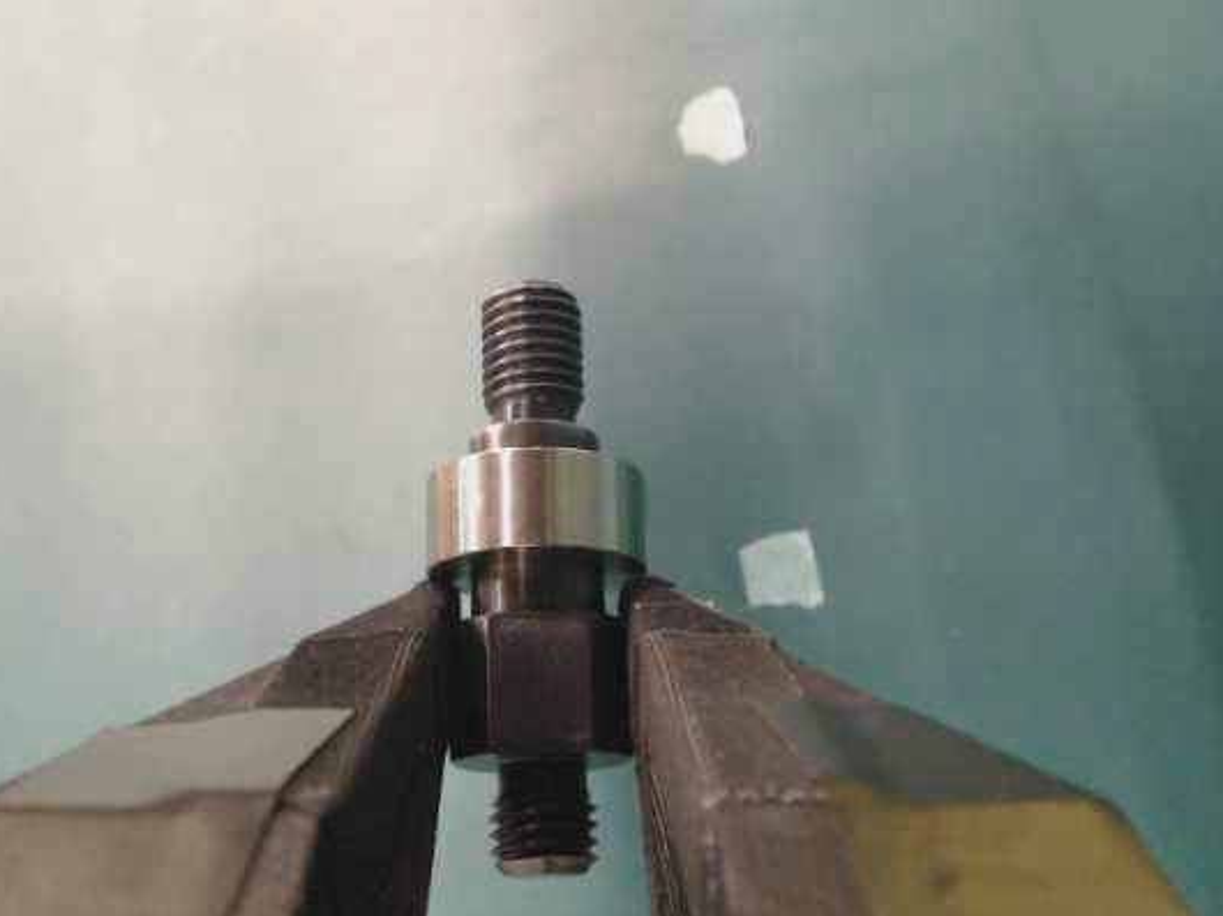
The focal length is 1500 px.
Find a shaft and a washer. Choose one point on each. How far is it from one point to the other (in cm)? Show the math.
Shaft: pixel (534, 347), depth ~ 16.2 cm
Washer: pixel (534, 511), depth ~ 15.5 cm
Difference across the image ~ 1.8 cm
Depth difference = 16.2 - 15.5 = 0.7 cm
Straight-line distance = sqrt(difference across the image**2 + depth difference**2) = sqrt(1.8**2 + 0.7**2) = 1.9 cm
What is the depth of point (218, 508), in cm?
25.9
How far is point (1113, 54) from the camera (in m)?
0.259
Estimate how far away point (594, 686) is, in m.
0.151
